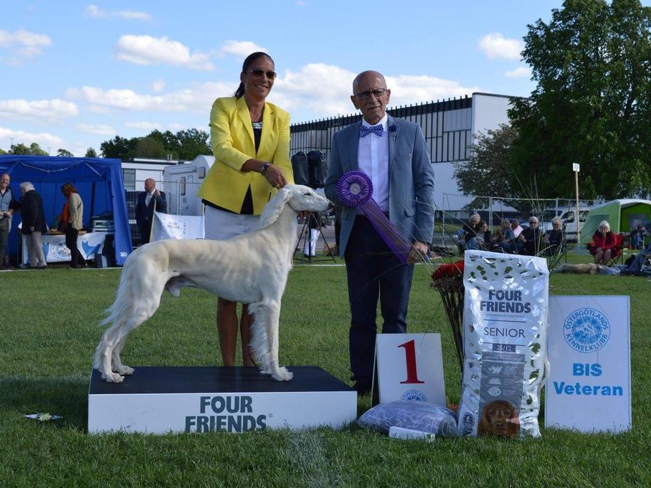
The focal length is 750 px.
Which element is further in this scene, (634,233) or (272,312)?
(634,233)

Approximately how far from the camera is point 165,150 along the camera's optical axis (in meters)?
75.7

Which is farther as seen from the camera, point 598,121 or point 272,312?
point 598,121

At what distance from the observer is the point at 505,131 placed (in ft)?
136

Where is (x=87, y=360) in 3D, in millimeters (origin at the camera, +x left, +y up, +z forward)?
(1788, -874, 5651)

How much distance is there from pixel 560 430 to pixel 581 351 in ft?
1.44

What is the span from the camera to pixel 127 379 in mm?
4096

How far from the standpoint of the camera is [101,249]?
15370mm

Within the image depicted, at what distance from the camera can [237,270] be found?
13.4ft

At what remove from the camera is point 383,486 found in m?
2.97

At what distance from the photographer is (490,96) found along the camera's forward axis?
168 feet

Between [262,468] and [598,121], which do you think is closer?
[262,468]

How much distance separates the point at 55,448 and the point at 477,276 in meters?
2.13

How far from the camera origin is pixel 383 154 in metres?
4.51

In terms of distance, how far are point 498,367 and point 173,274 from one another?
5.69 feet

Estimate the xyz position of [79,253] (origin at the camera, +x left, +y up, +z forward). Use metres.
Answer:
(4.92, -0.19, 15.01)

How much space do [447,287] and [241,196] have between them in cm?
136

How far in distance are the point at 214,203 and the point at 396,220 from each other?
3.62 ft

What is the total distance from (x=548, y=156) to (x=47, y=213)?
22.4 metres

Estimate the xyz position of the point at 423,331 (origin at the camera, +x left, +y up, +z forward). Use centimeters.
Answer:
(-95, -85, 726)

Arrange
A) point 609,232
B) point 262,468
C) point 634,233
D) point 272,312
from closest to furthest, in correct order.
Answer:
point 262,468 < point 272,312 < point 609,232 < point 634,233

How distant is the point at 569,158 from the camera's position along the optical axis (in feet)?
104

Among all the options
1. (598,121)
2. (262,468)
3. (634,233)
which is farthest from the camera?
(598,121)
